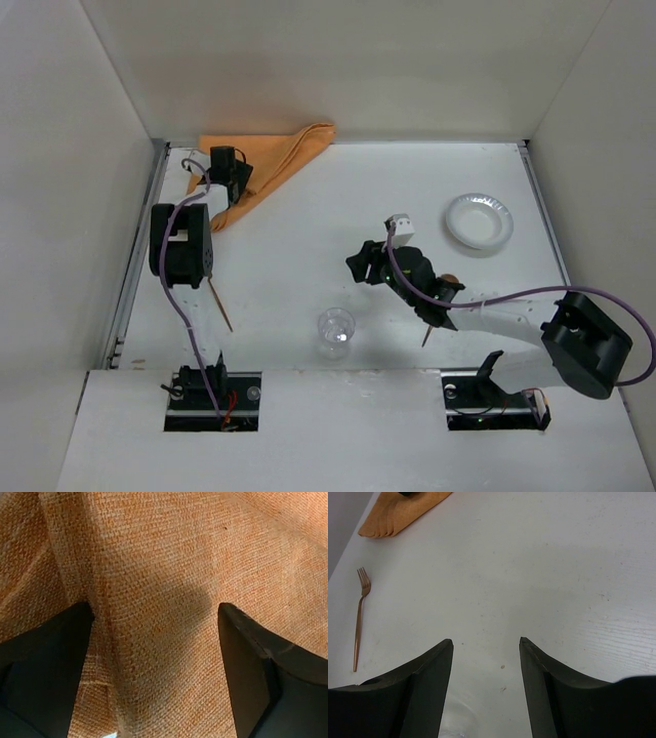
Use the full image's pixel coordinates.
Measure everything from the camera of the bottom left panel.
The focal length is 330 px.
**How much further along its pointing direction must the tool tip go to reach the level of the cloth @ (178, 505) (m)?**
0.018m

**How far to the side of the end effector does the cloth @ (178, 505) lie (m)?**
right by 0.008m

